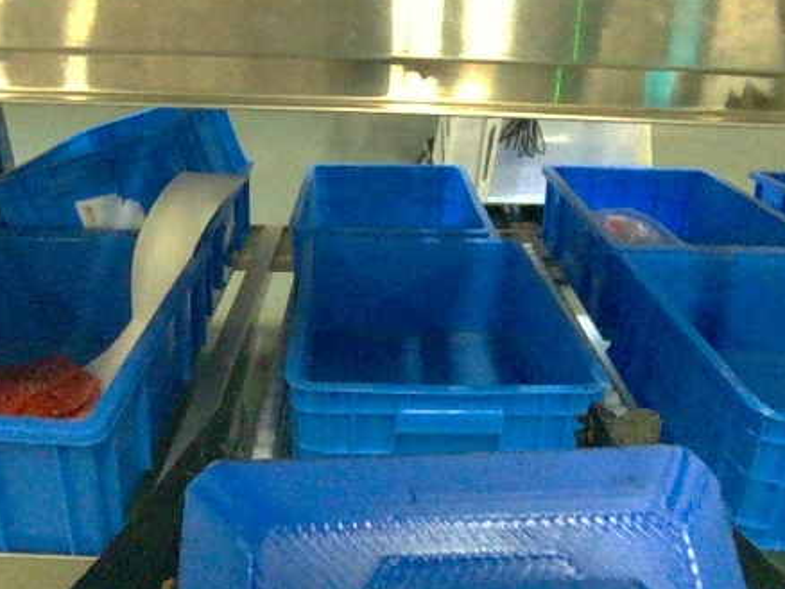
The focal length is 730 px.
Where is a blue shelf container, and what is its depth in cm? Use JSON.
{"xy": [405, 568], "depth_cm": 6.3}
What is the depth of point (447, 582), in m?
0.061
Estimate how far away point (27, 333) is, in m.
1.090
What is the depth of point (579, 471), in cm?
6.4
